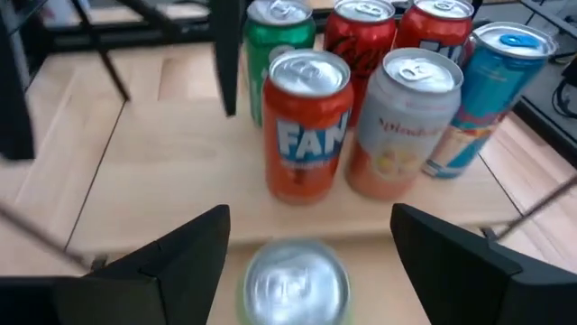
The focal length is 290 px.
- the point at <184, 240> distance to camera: 0.074 metres
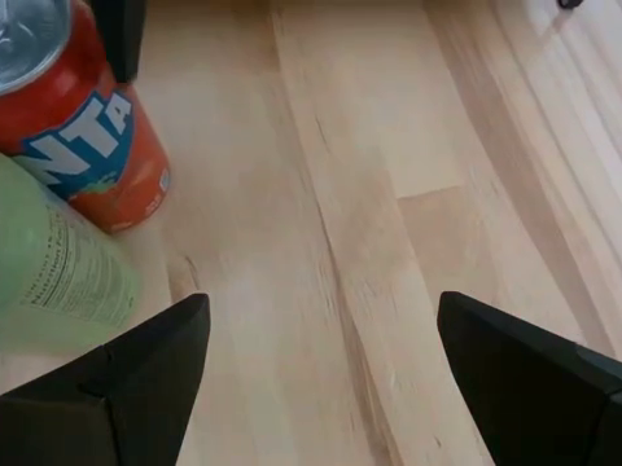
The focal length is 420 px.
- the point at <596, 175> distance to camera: 0.269 metres
